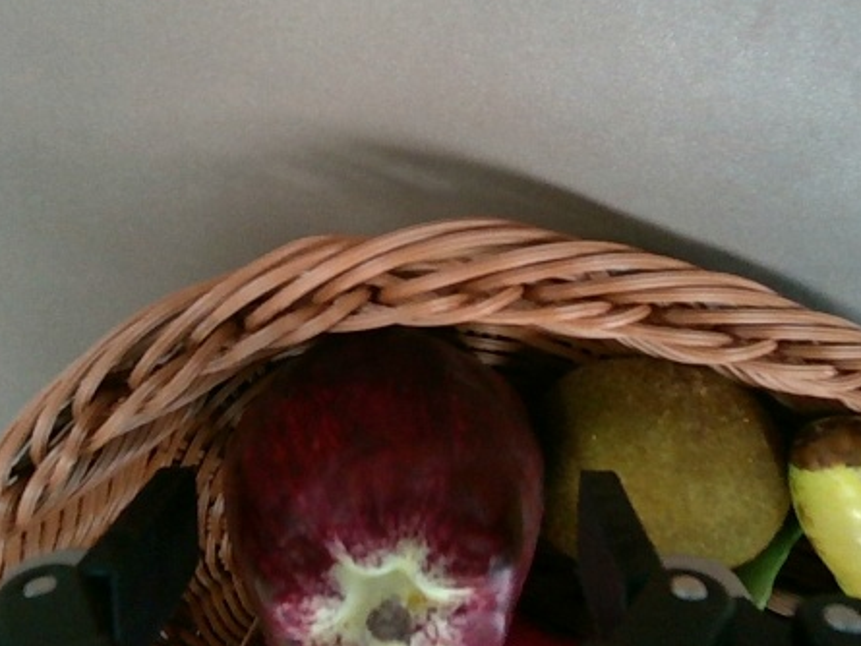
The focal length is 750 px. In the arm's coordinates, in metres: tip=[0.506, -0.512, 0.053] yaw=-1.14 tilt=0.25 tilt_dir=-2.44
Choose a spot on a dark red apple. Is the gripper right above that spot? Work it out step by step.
Dark red apple: at (380, 492)
Going straight down, the gripper lands at: (386, 521)
Error right in the picture ≈ 0.000 m
Error up in the picture ≈ 0.025 m
Picture right, in the arm's axes = (cos(yaw), sin(yaw)) = (cos(-1.14), sin(-1.14)) = (0.418, -0.909)
Picture up, in the arm's axes = (-sin(yaw), cos(yaw)) = (0.909, 0.418)
Move = error right × picture right + error up × picture up = 0.000 × (0.418, -0.909) + 0.025 × (0.909, 0.418) = (0.023, 0.010) m
Goal = tip + move = (0.506, -0.512) + (0.023, 0.010) = (0.529, -0.502) m
Length of the move = √(0.023² + 0.010²) = 0.025 m
Lined up (within 0.02 m)? 0.025 ≥ 0.02, so no
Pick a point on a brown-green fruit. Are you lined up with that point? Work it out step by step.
Brown-green fruit: at (670, 443)
Going straight down, the gripper lands at: (386, 521)
Error right in the picture ≈ 0.067 m
Error up in the picture ≈ 0.009 m
Picture right, in the arm's axes = (cos(yaw), sin(yaw)) = (cos(-1.14), sin(-1.14)) = (0.418, -0.909)
Picture up, in the arm's axes = (-sin(yaw), cos(yaw)) = (0.909, 0.418)
Move = error right × picture right + error up × picture up = 0.067 × (0.418, -0.909) + 0.009 × (0.909, 0.418) = (0.036, -0.057) m
Goal = tip + move = (0.506, -0.512) + (0.036, -0.057) = (0.542, -0.569) m
Length of the move = √(0.036² + (-0.057)²) = 0.067 m
Lined up (within 0.02 m)? 0.067 ≥ 0.02, so no
